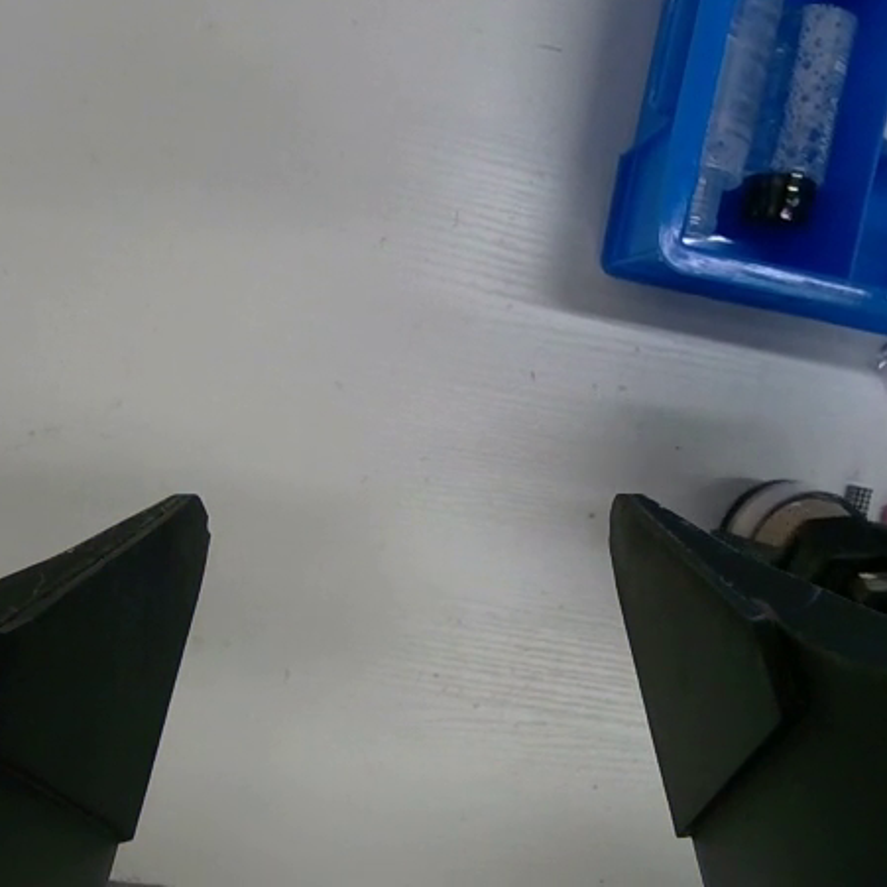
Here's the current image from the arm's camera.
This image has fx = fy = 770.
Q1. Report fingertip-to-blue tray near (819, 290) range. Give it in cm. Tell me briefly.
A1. About 21.0 cm straight-line.

